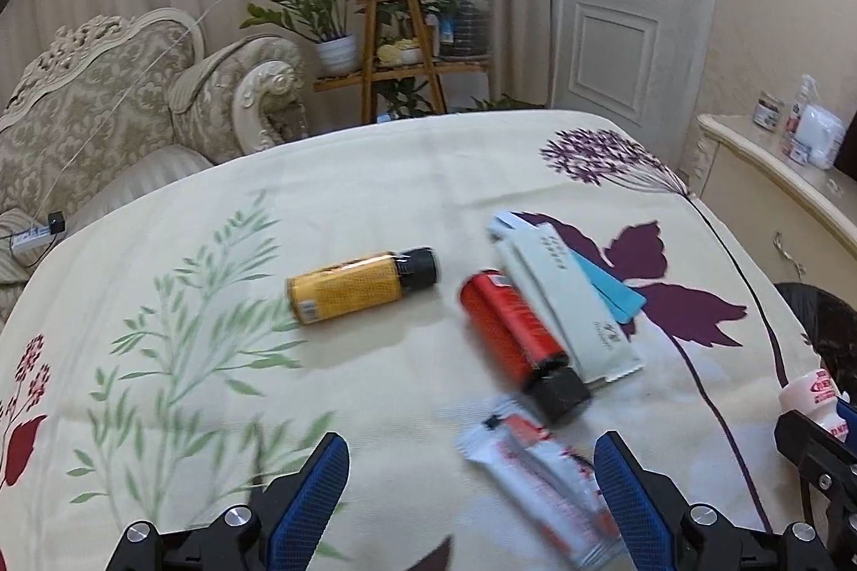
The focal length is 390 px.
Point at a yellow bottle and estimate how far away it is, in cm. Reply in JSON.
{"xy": [359, 284], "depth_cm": 16.6}
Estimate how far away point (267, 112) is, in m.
0.80
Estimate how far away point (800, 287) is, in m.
0.29
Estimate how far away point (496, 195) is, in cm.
23.9
